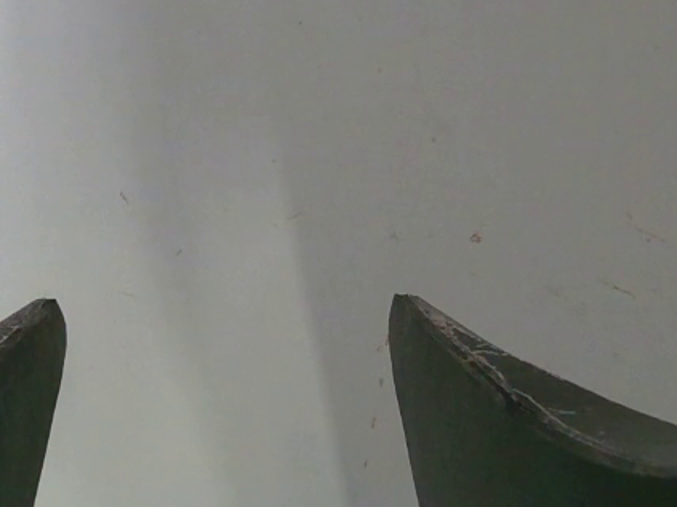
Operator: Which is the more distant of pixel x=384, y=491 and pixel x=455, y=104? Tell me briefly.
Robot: Depth comparison of pixel x=384, y=491 and pixel x=455, y=104: the farther is pixel x=455, y=104.
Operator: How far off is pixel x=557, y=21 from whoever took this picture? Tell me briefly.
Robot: From the viewpoint of this photo, pixel x=557, y=21 is 13.2 inches away.
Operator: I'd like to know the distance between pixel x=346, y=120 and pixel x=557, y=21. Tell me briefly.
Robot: Pixel x=346, y=120 and pixel x=557, y=21 sit about 4.5 inches from each other.
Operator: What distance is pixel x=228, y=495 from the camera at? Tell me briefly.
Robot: The z-distance from the camera to pixel x=228, y=495 is 9.7 inches.
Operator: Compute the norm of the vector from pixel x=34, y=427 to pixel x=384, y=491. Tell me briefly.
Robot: The distance of pixel x=34, y=427 from pixel x=384, y=491 is about 6.3 inches.
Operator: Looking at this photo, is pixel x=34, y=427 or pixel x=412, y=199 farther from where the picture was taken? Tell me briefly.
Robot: Of pixel x=34, y=427 and pixel x=412, y=199, the one sitting further away is pixel x=412, y=199.
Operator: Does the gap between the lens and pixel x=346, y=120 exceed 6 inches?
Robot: Yes
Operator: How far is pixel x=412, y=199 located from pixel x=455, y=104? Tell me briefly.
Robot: The real-world distance between pixel x=412, y=199 and pixel x=455, y=104 is approximately 2.0 inches.
